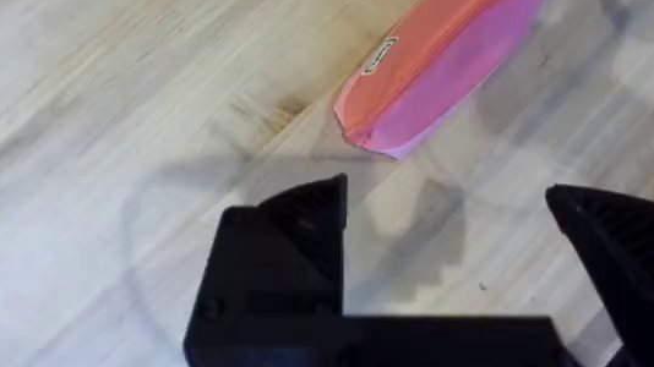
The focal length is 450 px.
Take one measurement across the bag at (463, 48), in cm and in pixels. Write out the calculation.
Physical size ≈ 8.2 cm
Edge pixels: (419, 4), (489, 74)
Size in the image = sqrt((489 - 419)^2 + (74 - 4)^2) = 99 px
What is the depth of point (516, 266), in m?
0.401
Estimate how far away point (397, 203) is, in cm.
38.6
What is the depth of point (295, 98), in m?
0.378
